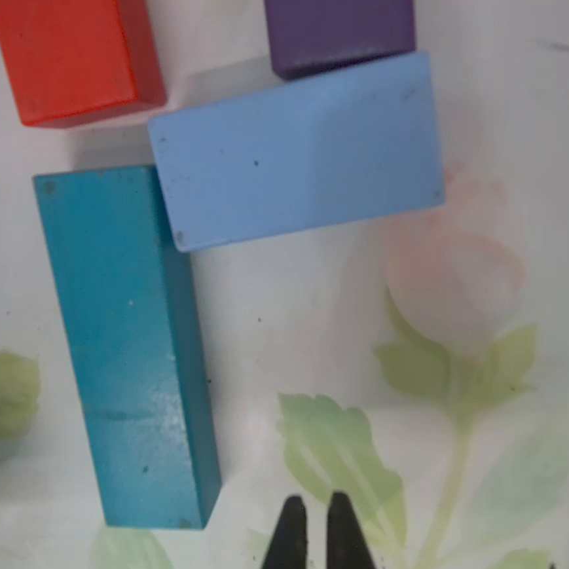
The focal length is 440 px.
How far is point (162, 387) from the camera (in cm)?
10.8
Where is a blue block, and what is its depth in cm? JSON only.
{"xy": [123, 275], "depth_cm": 10.3}
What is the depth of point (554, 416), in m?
0.110
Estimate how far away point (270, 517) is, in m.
0.127
